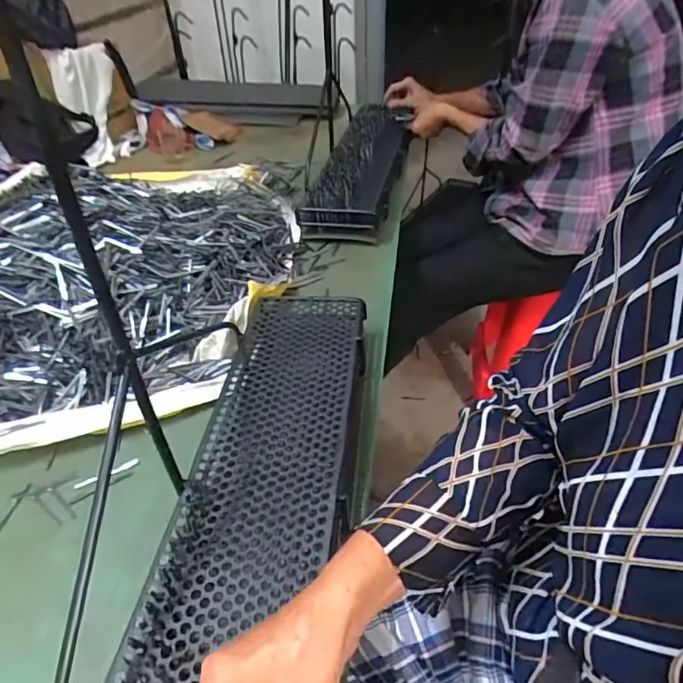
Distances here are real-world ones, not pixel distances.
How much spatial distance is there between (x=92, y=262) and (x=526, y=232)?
0.881 metres

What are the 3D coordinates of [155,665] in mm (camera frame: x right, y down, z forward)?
(-130, 226, 351)

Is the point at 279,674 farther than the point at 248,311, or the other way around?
the point at 248,311

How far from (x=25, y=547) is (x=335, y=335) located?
0.394m

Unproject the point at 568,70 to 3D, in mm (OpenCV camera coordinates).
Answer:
(387, -463, 860)

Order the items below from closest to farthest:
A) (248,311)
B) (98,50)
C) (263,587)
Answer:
(263,587) < (248,311) < (98,50)

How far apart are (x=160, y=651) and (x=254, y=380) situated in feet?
0.931

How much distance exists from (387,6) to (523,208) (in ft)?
5.106

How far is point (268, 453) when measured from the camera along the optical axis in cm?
50.0

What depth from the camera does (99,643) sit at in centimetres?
43.3

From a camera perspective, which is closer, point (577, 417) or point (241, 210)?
point (577, 417)

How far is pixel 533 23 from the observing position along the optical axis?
2.839 feet

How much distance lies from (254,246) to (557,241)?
57.2 cm

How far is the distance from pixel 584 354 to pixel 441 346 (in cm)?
131.9

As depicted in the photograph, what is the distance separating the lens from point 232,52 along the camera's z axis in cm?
221.4

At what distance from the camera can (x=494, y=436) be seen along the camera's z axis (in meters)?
0.374

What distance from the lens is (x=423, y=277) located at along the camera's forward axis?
39.94 inches

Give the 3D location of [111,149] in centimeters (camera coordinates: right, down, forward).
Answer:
(-62.1, -51.9, 136.1)

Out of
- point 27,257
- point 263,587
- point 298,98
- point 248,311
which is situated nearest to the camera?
point 263,587

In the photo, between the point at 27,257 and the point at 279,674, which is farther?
the point at 27,257

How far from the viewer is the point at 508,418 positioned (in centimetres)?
37.9

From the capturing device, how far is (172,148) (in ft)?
4.596

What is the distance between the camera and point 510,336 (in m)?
1.238
